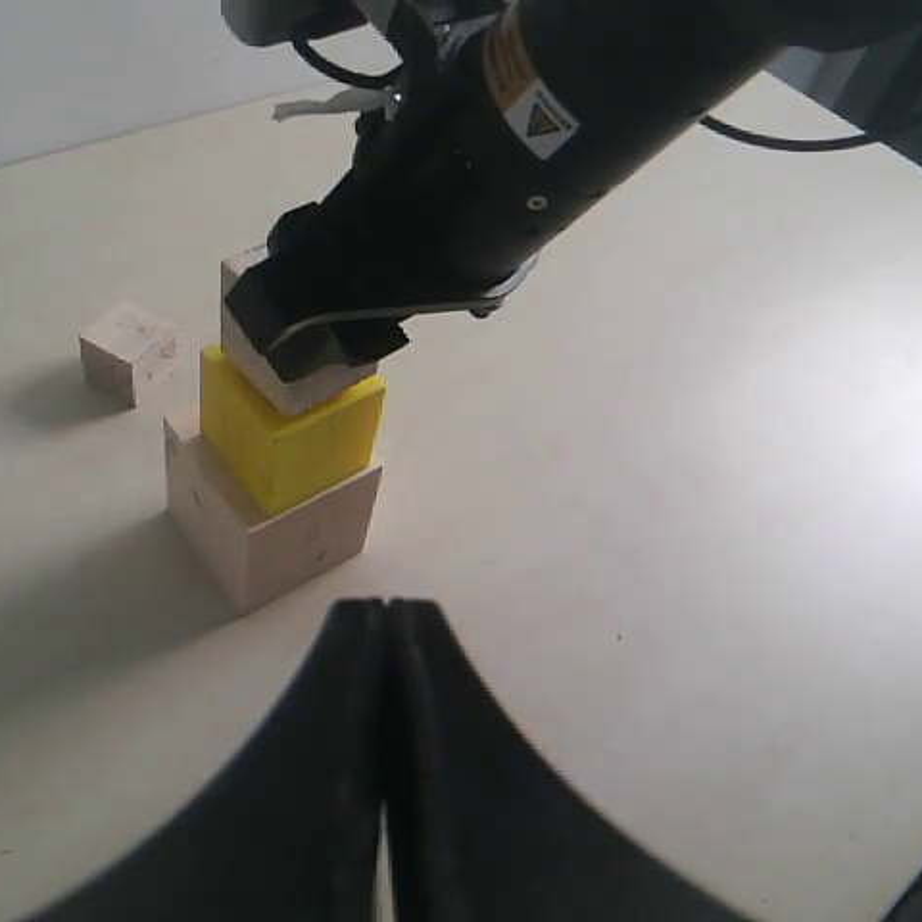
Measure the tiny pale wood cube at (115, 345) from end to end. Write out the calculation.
Actual size ≈ 5.4 cm
Opposite edges: (86, 329), (167, 374)
Size in the image = √((167 − 86)² + (374 − 329)²) = 93 px
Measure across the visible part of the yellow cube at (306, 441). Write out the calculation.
Actual size ≈ 8.2 cm
Opposite edges: (202, 422), (372, 453)
Size in the image = √((372 − 202)² + (453 − 422)²) = 173 px
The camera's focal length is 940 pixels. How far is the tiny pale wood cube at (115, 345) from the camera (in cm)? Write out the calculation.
Depth = focal length × actual size / size in the image = 940 × 5.4 / 93 = 54.6 cm
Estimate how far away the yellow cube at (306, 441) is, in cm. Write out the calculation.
Depth = focal length × actual size / size in the image = 940 × 8.2 / 173 = 44.6 cm
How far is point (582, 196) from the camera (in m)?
0.29
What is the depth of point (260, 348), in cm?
35.4
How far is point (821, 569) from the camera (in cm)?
55.9
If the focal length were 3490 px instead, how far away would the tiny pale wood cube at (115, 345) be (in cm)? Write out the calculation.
Depth = focal length × actual size / size in the image = 3490 × 5.4 / 93 = 202.6 cm
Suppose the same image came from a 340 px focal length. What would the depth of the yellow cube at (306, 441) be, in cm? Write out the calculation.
Depth = focal length × actual size / size in the image = 340 × 8.2 / 173 = 16.1 cm
